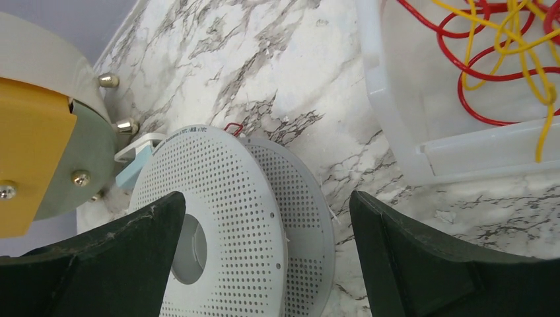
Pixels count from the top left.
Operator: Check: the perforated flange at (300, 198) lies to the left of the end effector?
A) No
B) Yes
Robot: A)
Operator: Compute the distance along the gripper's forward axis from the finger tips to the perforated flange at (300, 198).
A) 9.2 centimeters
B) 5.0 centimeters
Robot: B)
